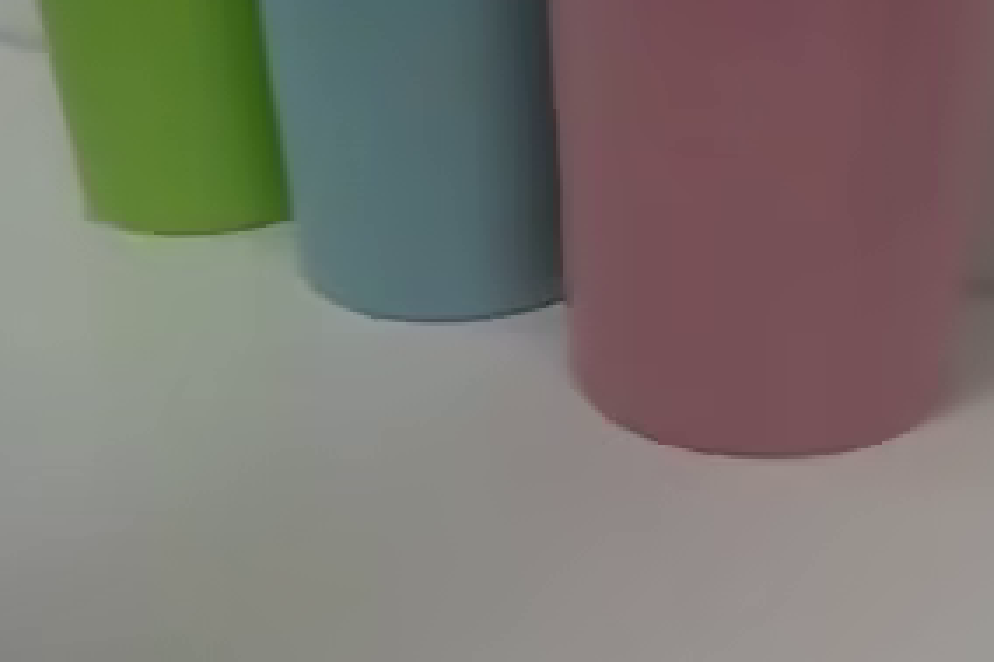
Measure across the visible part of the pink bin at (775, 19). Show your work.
Actual span ≈ 14.2 cm
Edges: (558, 91), (985, 91)
Apparent span = 985 − 558 = 427 px
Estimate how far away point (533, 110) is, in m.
0.552
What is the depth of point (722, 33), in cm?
41.8
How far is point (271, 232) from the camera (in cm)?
68.7
